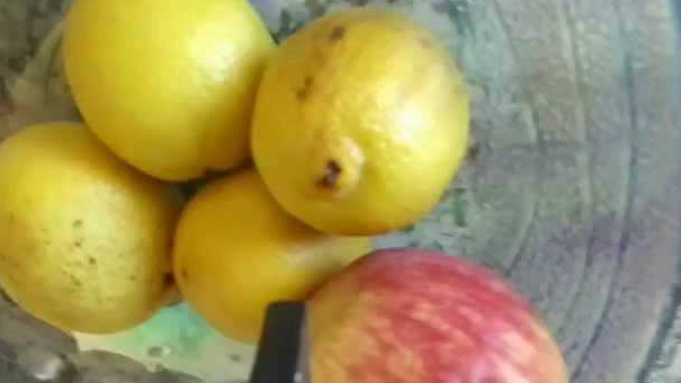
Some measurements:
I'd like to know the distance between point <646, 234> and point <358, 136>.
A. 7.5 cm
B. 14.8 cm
A.
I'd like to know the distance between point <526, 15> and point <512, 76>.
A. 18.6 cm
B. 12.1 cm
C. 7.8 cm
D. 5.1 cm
D.
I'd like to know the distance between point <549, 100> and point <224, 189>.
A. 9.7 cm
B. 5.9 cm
A.
